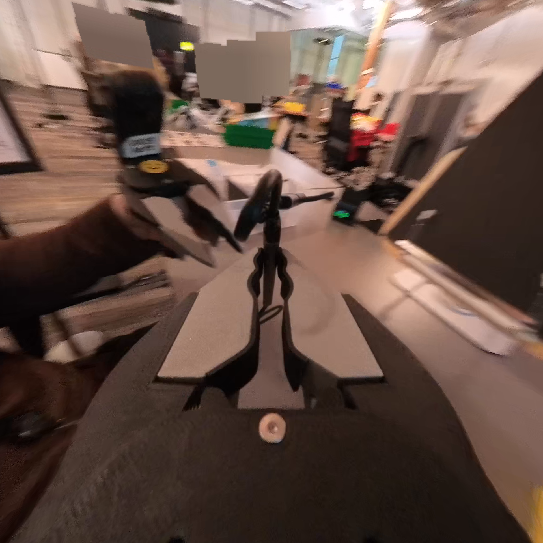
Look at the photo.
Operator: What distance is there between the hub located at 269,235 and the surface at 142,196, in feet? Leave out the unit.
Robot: 0.6
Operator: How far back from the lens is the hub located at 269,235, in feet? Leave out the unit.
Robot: 0.4
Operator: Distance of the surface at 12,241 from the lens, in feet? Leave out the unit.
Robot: 1.1
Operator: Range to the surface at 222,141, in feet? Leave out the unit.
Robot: 4.3
